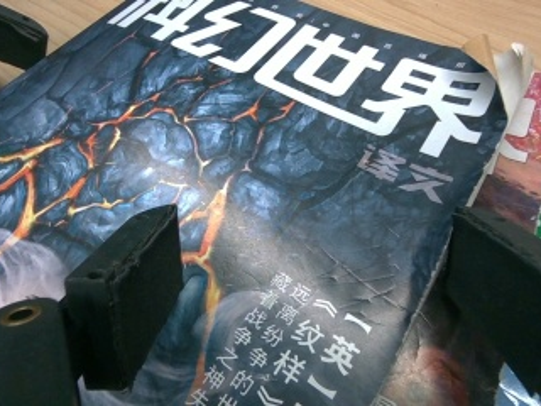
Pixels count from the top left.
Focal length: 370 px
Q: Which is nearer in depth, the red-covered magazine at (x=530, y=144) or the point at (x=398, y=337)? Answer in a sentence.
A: Between the point at (x=398, y=337) and the red-covered magazine at (x=530, y=144), the nearer to the camera turns out to be the point at (x=398, y=337).
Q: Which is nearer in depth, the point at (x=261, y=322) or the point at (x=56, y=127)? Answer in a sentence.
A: Between the point at (x=56, y=127) and the point at (x=261, y=322), the nearer to the camera turns out to be the point at (x=261, y=322).
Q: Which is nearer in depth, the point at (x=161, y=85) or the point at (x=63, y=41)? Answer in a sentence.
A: Between the point at (x=63, y=41) and the point at (x=161, y=85), the nearer to the camera turns out to be the point at (x=161, y=85).
